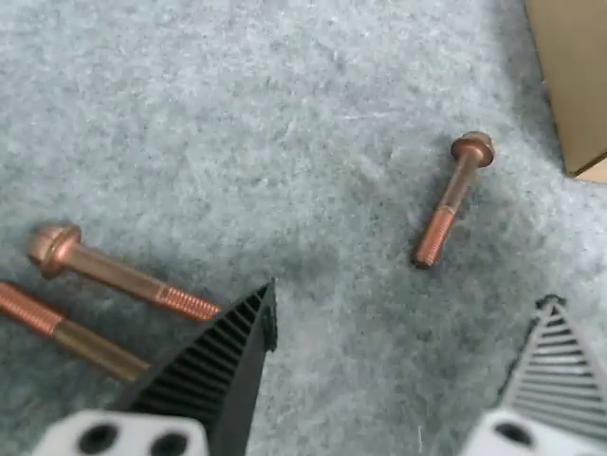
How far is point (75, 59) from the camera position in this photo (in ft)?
0.635

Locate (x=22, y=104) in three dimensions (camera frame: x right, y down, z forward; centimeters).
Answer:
(-11.8, -5.1, 17.9)

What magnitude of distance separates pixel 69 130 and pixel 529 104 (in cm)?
23.9

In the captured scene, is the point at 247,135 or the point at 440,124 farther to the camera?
the point at 440,124

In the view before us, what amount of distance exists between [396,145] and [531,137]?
0.082 m

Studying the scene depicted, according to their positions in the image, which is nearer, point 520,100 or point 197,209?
point 197,209

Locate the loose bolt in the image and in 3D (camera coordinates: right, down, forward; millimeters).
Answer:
(453, 199), at (69, -12, 198)

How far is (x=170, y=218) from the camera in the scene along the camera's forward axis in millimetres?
174

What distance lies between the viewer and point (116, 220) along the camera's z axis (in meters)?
0.169

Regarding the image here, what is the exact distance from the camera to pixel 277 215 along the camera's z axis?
185 mm

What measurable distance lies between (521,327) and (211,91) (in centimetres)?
17.6

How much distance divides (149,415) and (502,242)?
0.580 ft

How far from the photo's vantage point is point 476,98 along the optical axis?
23.9cm

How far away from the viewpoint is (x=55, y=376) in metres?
0.144

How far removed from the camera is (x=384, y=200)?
20.0 cm

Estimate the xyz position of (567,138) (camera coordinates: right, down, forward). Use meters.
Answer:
(0.143, -0.048, 0.234)

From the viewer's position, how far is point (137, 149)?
183 millimetres

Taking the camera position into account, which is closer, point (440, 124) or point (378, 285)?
point (378, 285)
